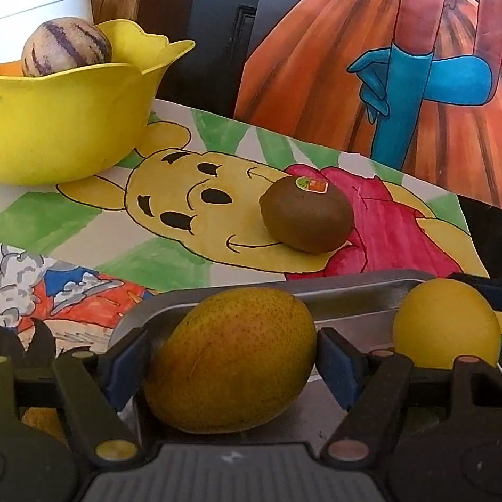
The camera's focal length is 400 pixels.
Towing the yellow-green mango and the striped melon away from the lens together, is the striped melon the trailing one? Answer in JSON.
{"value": "no"}
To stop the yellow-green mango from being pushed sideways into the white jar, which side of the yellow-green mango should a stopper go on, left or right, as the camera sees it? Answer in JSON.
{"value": "left"}
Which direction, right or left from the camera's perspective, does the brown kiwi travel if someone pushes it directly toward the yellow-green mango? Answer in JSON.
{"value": "left"}
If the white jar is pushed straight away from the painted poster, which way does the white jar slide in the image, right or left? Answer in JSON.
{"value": "left"}
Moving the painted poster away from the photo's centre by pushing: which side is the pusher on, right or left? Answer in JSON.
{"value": "left"}
